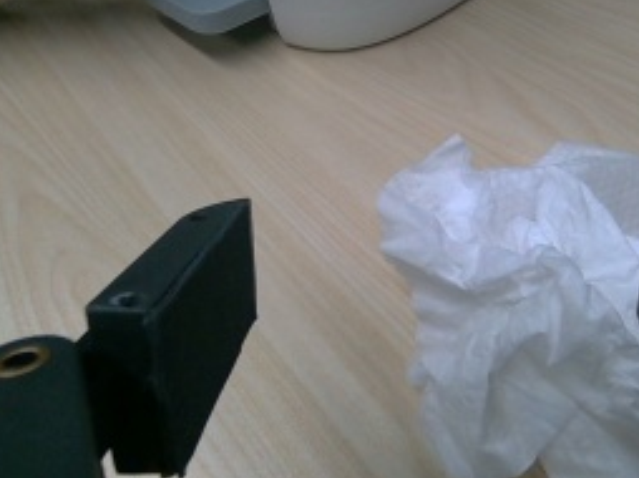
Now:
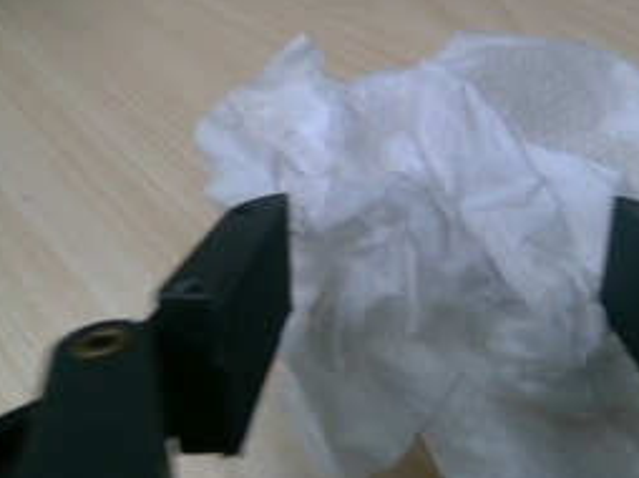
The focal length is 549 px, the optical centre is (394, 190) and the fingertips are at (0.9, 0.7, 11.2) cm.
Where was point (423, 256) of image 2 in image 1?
[570, 306]
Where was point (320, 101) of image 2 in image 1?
[464, 186]
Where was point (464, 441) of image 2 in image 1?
[582, 457]
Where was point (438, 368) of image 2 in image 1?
[561, 399]
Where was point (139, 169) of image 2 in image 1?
[289, 223]
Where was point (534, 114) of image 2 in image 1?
[623, 213]
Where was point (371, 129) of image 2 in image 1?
[497, 211]
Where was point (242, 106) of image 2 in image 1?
[405, 184]
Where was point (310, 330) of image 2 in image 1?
[459, 360]
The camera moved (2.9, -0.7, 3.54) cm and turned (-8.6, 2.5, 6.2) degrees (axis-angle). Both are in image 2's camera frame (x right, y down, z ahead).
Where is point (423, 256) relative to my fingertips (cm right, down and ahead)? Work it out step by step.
In image 1: (570, 306)
Lens distortion: small
Without the rotation = (570, 306) rotated by (8.6, -2.5, -6.2) degrees = (548, 203)
Disparity in x = 548 − 423 = 125 px
Pixels from centre = 548 − 394 = 154 px
Depth = (focal length × move right − pixels from centre × move ahead) ÷ disparity = (549 × 2.9 − 154 × 3.54) ÷ 125 = (1592.1 − 545.16) ÷ 125 = 1046.94 ÷ 125 = 8.4 cm
Right of the camera = (x − centre x) × depth ÷ focal length = (423 − 394) × 8.4 ÷ 549 = 0.4 cm
Down from the camera = (y − centre y) × depth ÷ focal length = (256 − 190) × 8.4 ÷ 549 = 1.0 cm
From the fingertips = (right, down, depth) − fingertips = (0.4, 1.0, 8.4) − (0.9, 0.7, 11.2) = (-0.5, 0.3, -2.8) cm
Between the fingers? maybe
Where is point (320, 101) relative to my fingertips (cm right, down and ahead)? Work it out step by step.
In image 1: (464, 186)
Lens distortion: small
Without the rotation = (464, 186) rotated by (8.6, -2.5, -6.2) degrees = (435, 97)
Disparity in x = 435 − 320 = 115 px
Pixels from centre = 435 − 394 = 41 px
Depth = (focal length × move right − pixels from centre × move ahead) ÷ disparity = (549 × 2.9 − 41 × 3.54) ÷ 115 = (1592.1 − 145.14) ÷ 115 = 1446.96 ÷ 115 = 12.6 cm
Right of the camera = (x − centre x) × depth ÷ focal length = (320 − 394) × 12.6 ÷ 549 = -1.7 cm
Down from the camera = (y − centre y) × depth ÷ focal length = (101 − 190) × 12.6 ÷ 549 = -2.0 cm
From the fingertips = (right, down, depth) − fingertips = (-1.7, -2.0, 12.6) − (0.9, 0.7, 11.2) = (-2.6, -2.7, 1.4) cm
Between the fingers? no
